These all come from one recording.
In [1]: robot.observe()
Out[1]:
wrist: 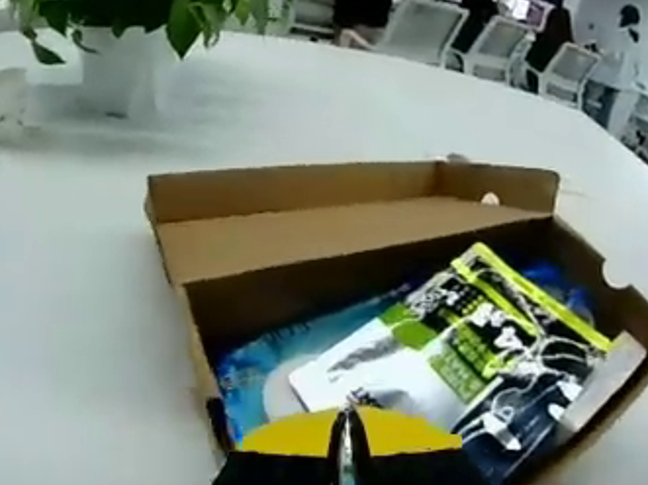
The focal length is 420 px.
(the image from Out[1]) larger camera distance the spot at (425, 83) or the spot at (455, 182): the spot at (425, 83)
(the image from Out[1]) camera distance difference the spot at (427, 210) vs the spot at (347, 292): 10.3 cm
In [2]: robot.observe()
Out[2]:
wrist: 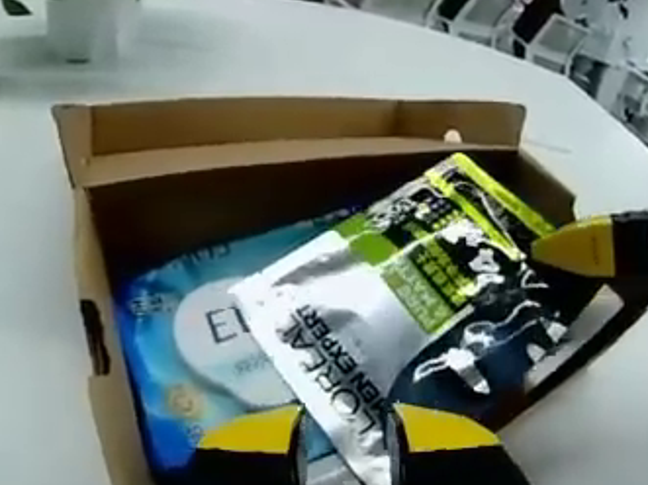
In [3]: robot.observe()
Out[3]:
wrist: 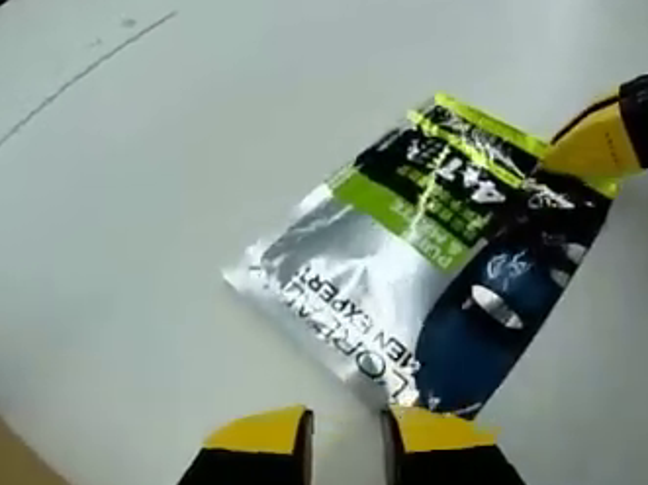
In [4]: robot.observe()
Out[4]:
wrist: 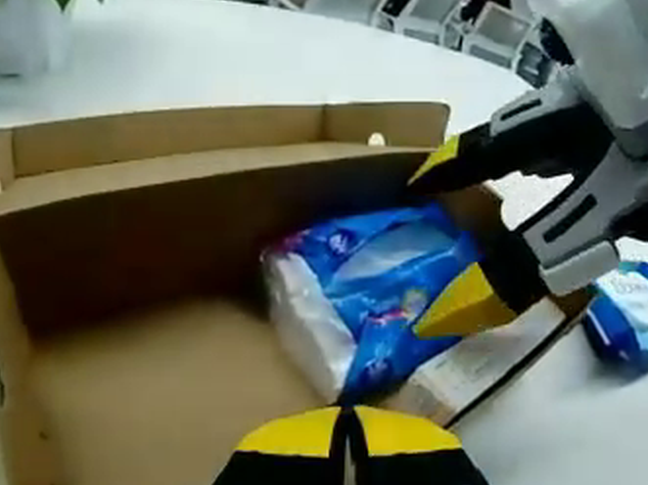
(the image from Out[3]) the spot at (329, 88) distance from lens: 23.9 cm
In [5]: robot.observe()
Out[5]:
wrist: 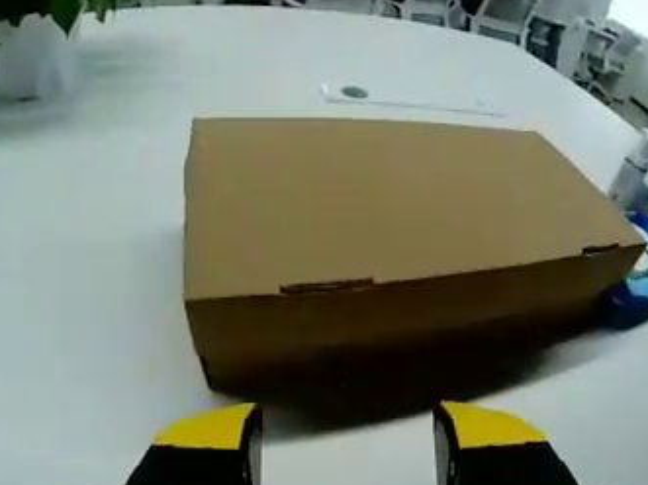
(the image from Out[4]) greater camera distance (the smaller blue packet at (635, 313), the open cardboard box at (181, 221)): the smaller blue packet
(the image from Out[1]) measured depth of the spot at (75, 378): 22.1 cm
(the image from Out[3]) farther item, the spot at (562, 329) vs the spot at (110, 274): the spot at (110, 274)
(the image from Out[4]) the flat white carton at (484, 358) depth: 18.3 cm
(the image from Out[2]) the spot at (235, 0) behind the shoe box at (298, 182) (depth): 59.6 cm
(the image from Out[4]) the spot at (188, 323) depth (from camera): 23.2 cm
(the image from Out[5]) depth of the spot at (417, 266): 18.7 cm
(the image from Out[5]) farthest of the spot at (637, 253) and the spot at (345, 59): the spot at (345, 59)
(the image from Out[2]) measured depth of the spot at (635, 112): 339.7 cm
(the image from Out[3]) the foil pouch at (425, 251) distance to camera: 17.4 cm
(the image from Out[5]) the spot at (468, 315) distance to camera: 21.8 cm
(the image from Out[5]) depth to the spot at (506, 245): 20.6 cm
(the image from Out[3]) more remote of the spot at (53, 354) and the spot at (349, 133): the spot at (349, 133)
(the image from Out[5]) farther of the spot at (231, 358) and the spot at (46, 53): the spot at (46, 53)
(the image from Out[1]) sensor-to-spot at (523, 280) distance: 25.0 cm
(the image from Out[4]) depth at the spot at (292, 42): 70.2 cm
